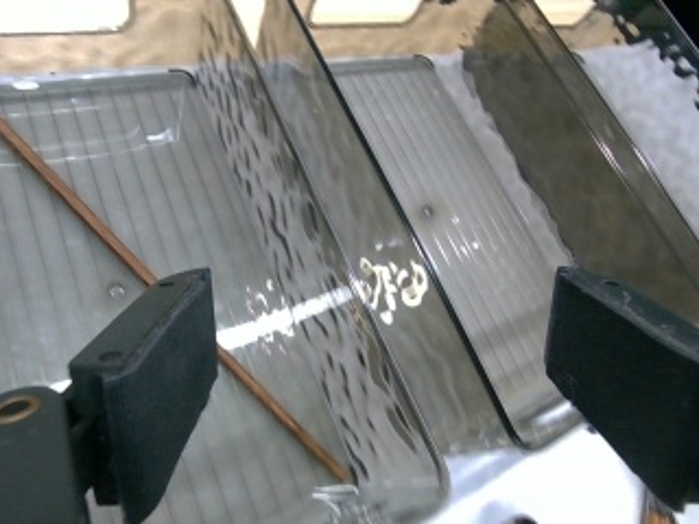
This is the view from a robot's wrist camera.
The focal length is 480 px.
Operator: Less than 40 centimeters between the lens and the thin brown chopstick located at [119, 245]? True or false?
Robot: True.
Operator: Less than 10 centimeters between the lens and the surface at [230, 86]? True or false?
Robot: False.
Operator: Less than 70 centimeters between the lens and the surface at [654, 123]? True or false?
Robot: True.
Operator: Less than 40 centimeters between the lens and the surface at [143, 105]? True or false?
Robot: True.
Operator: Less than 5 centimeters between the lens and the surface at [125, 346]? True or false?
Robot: False.
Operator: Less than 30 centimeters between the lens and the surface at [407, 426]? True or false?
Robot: True.
